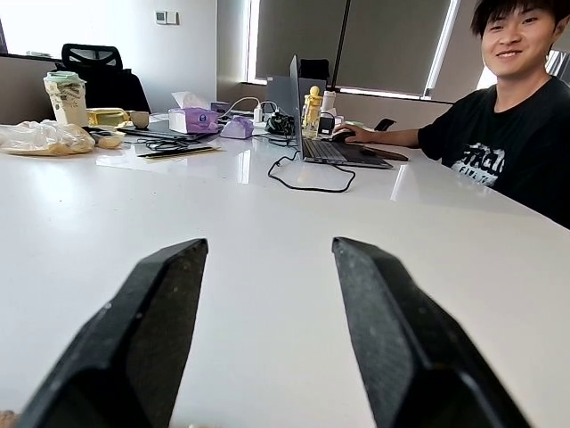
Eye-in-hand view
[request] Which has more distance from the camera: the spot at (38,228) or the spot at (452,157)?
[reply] The spot at (452,157)
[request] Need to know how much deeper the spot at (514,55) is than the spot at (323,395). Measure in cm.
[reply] 49.3 centimeters
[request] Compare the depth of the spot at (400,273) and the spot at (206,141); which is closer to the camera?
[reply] The spot at (400,273)
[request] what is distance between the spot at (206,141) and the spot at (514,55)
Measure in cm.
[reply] 82.3 centimeters
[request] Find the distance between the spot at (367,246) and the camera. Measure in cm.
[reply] 8.5 centimeters
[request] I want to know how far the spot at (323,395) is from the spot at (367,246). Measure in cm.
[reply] 12.0 centimeters
